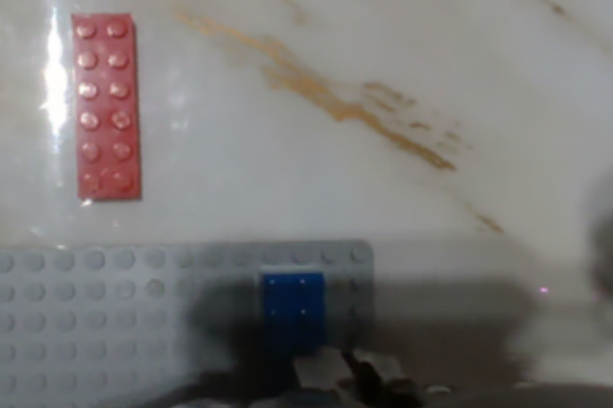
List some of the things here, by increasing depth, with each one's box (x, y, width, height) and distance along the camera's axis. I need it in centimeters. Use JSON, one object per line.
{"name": "blue lego brick", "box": [262, 273, 65, 85], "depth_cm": 21.6}
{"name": "red lego brick", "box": [72, 13, 70, 188], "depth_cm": 22.0}

